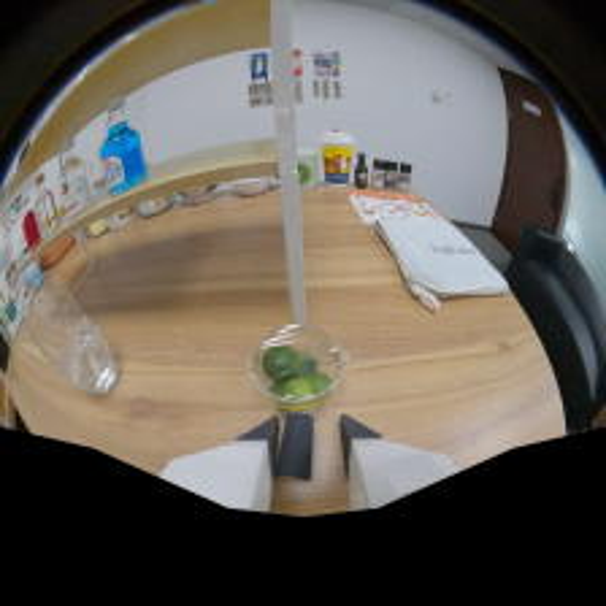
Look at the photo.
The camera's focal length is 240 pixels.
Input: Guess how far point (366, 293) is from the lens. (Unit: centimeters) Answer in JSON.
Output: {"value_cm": 27.0}
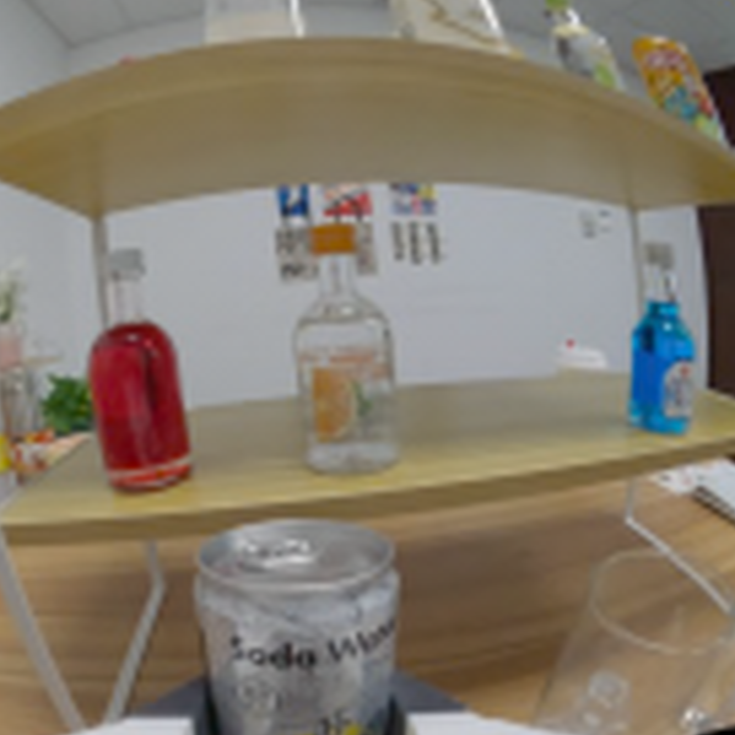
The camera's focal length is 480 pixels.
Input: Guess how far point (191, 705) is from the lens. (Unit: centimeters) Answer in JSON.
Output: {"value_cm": 8.2}
